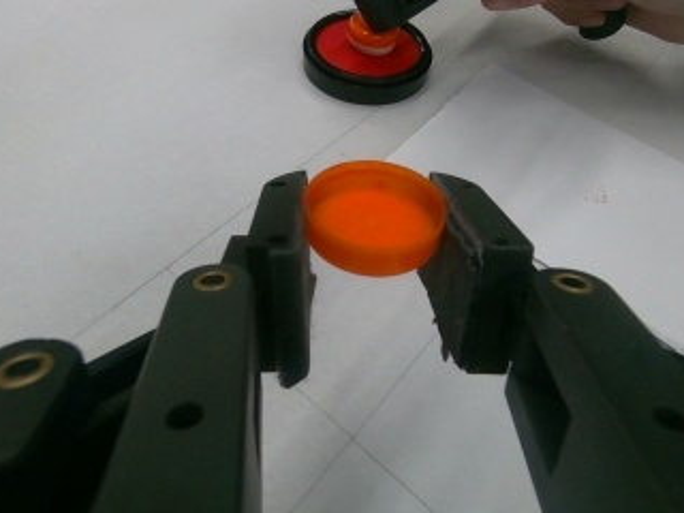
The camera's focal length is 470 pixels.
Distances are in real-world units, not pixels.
pixel (336, 430) to pixel (411, 366) straight line - 1.3 inches
extra depth of pixel (80, 197) over pixel (537, 287) - 4.4 inches
farther from camera (pixel (340, 330) vs pixel (516, 347)) - pixel (340, 330)
real distance pixel (69, 302) to pixel (80, 197) - 2.0 inches
3D dist pixel (340, 330) to pixel (516, 347) - 3.5 inches
depth to pixel (69, 302) - 6.4 inches
depth of pixel (411, 366) - 6.4 inches
